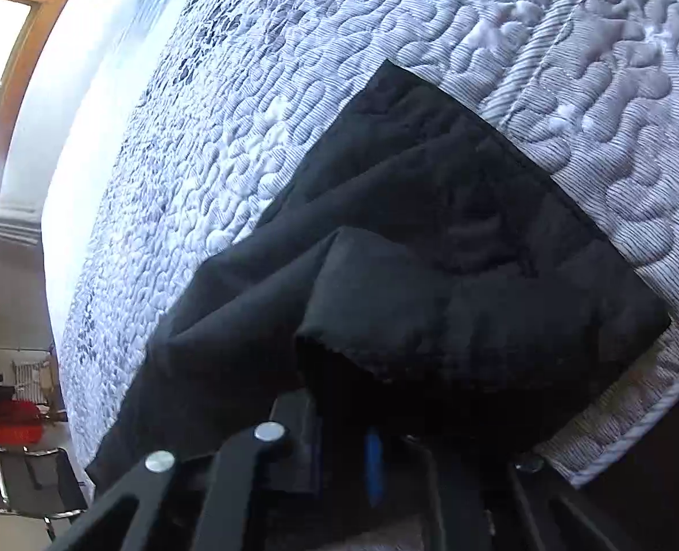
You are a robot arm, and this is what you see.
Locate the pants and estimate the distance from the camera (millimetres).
(456, 246), 137 millimetres
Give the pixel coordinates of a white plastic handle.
This photo doesn't show any white plastic handle.
